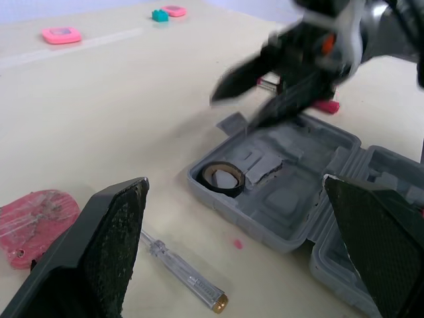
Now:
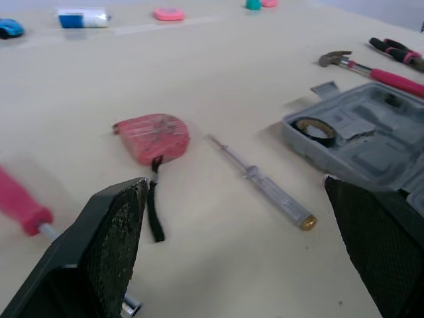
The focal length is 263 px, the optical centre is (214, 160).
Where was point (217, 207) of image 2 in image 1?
hidden
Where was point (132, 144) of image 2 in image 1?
[1, 247]
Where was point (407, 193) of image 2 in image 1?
[313, 243]
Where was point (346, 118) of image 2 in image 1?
[254, 154]
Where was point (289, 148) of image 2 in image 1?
[199, 202]
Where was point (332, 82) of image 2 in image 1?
[238, 113]
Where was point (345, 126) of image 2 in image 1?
[253, 164]
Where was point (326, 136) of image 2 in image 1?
[234, 181]
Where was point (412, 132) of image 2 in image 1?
[316, 157]
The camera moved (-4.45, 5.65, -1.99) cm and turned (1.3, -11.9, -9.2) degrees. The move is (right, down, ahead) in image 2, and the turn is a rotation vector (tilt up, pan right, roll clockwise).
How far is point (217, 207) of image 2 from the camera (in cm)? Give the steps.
Match in image 1: hidden, so can't triangulate
Estimated depth ≈ 19.6 cm
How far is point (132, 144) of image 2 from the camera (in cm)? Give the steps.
Match in image 1: (1, 247)
Lens distortion: small
Without the rotation = (1, 247) rotated by (-1.3, 11.9, 9.2) degrees = (69, 215)
Shift in y = 215 − 144 = 71 px
Pixels from centre = 215 − 160 = 55 px
Depth = (focal length × move down − pixels from centre × move ahead) ÷ shift = (263 × 5.65 − 55 × (-1.99)) ÷ 71 = (1485.95 − (-109.45)) ÷ 71 = 1595.4 ÷ 71 = 22.5 cm
